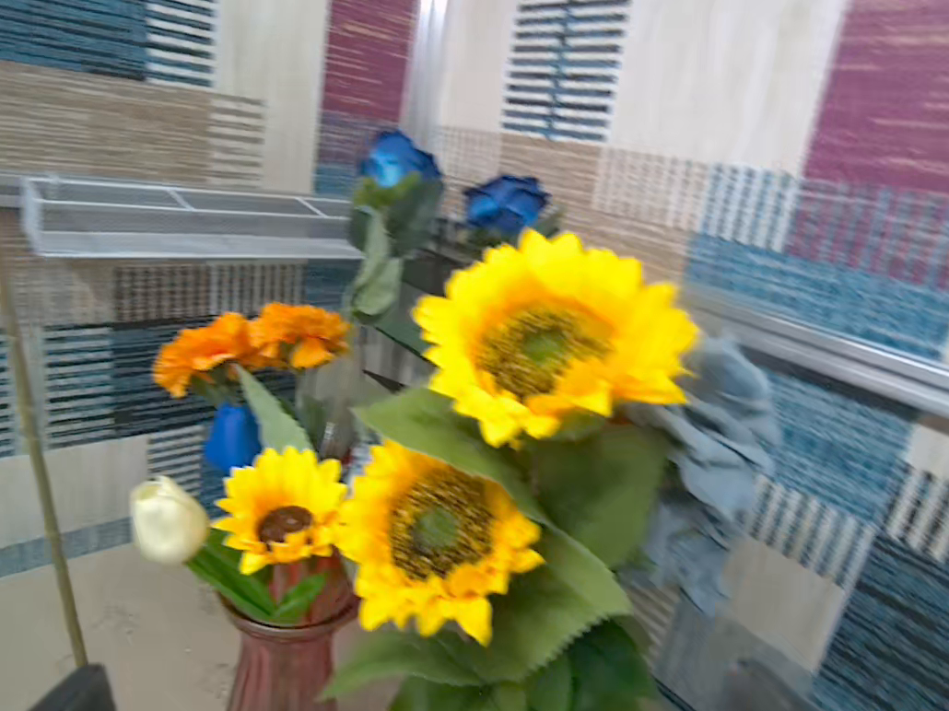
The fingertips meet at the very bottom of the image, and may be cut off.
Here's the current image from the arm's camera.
Tell me the sideways offset of the sunflower located at (547, 330) relative to the end effector.
(a) right by 4.9 cm (b) left by 4.9 cm
=> (a)
How far ahead of the fingertips is the sunflower located at (547, 330), measured along the gripper's pointing direction?
(a) 15.7 cm (b) 47.8 cm (c) 22.8 cm (d) 33.0 cm
=> (a)
